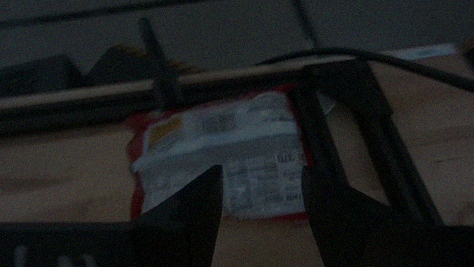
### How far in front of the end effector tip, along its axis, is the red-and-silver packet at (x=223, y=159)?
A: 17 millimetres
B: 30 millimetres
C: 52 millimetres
C

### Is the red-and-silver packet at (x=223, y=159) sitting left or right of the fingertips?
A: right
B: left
B

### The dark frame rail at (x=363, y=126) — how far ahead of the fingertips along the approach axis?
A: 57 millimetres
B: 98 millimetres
B

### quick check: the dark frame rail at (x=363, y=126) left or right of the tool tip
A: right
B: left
A

